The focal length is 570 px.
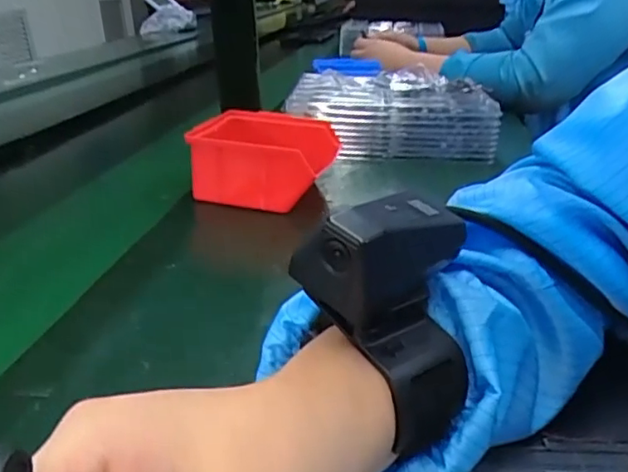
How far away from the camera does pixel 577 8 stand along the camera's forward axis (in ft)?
3.09

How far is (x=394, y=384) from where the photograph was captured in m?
0.20

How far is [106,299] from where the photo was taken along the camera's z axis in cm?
39.1

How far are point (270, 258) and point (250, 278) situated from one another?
0.04 m

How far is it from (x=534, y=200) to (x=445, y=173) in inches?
17.46

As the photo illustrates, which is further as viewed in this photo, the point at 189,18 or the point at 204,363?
the point at 189,18

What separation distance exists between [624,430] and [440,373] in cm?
11.7

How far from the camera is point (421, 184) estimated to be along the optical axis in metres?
0.68

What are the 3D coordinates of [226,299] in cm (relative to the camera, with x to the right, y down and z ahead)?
(-6.3, 4.6, 41.0)

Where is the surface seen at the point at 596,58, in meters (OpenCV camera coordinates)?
(0.464, -0.292, 0.967)

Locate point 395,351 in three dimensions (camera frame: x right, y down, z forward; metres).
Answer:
(0.029, 0.041, 0.204)

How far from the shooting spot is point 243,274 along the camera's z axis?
1.467 feet

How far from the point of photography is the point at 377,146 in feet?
2.32

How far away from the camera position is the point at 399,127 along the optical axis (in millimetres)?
704

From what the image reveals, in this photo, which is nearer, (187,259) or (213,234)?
(187,259)

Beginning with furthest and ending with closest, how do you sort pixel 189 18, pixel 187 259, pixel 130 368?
pixel 189 18, pixel 187 259, pixel 130 368

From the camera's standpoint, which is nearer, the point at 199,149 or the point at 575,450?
the point at 575,450

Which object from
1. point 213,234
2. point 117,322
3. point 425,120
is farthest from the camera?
point 425,120

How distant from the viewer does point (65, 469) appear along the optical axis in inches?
5.54

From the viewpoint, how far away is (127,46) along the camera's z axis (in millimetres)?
2273

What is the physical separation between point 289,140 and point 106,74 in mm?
1253

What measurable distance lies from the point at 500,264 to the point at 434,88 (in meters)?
0.59

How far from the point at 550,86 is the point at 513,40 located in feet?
1.83
